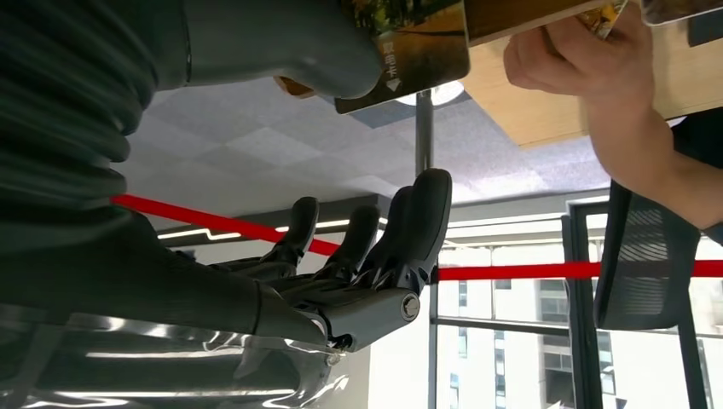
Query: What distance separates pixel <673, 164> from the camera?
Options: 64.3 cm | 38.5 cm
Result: 38.5 cm
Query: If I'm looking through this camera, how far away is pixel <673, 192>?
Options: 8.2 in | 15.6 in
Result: 15.6 in
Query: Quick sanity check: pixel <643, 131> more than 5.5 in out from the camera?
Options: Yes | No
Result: Yes
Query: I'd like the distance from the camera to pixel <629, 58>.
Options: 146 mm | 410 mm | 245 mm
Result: 245 mm
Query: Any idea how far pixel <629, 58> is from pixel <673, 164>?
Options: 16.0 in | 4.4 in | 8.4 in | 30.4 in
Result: 8.4 in
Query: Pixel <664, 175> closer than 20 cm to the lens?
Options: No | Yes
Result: No
